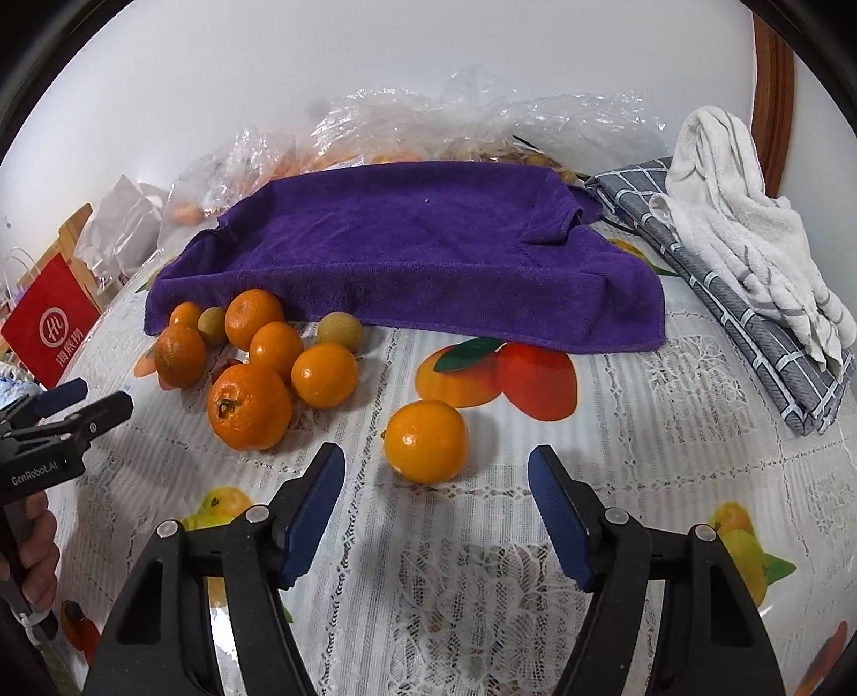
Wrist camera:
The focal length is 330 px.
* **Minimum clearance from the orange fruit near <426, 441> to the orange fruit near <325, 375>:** 3 cm
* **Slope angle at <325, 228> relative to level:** 1°
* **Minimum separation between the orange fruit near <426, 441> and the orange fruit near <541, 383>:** 4 cm
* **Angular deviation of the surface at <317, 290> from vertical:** 8°
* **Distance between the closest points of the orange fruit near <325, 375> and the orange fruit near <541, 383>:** 7 cm
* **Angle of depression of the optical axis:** 47°
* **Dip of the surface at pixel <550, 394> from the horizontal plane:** 2°
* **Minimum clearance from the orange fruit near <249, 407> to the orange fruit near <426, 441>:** 5 cm
